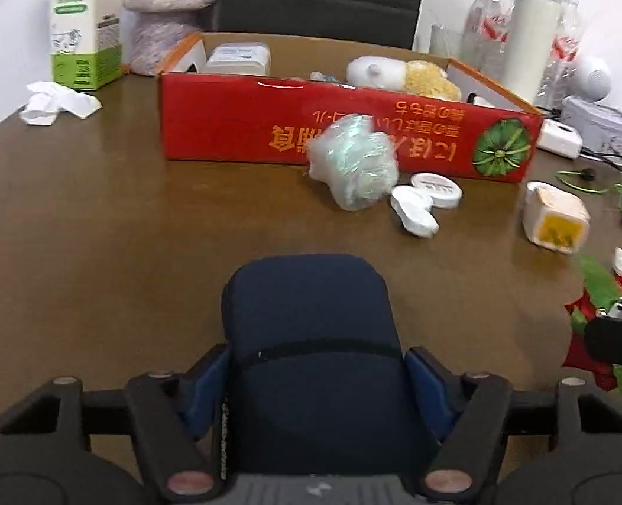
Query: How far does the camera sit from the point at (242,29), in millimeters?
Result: 505 millimeters
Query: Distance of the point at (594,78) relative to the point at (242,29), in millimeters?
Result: 555 millimeters
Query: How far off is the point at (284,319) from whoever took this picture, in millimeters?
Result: 145 millimeters
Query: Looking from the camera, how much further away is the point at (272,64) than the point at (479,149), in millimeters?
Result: 146 millimeters
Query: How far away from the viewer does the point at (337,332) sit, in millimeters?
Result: 140 millimeters
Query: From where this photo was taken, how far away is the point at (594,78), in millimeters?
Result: 573 millimeters
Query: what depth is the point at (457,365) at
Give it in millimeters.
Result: 196 millimeters
